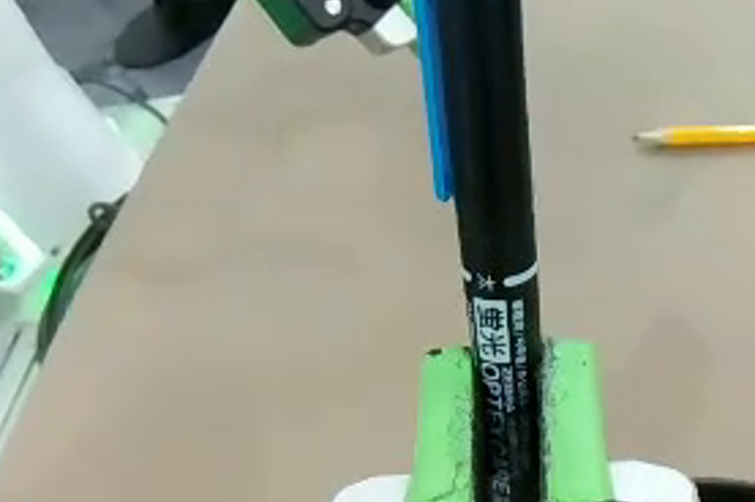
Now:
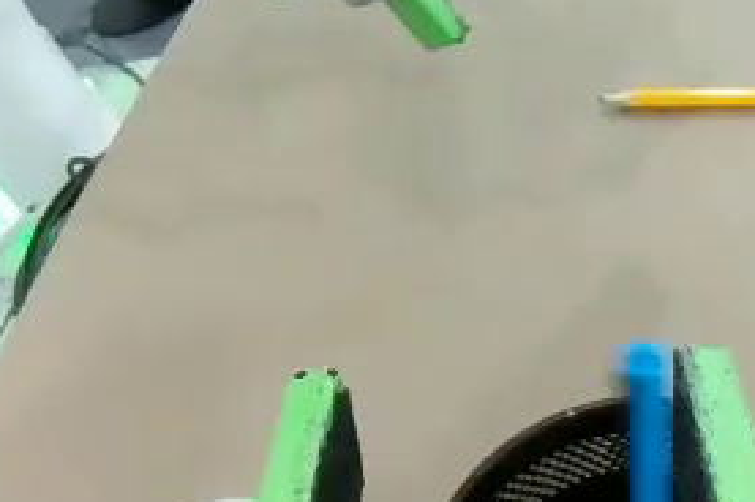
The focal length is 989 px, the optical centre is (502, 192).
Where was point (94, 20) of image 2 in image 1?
[116, 53]
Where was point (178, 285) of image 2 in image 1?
[204, 337]
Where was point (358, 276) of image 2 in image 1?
[389, 328]
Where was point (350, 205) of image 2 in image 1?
[379, 253]
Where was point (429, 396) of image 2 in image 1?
hidden
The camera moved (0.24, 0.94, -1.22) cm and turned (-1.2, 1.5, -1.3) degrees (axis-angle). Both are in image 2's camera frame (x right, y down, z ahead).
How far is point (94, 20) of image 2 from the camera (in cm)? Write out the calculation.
In image 1: (116, 53)
Lens distortion: too large to triangulate
Depth ≈ 240.5 cm
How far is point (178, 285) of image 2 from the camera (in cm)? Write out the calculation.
In image 1: (204, 337)
Lens distortion: too large to triangulate
Depth ≈ 40.5 cm
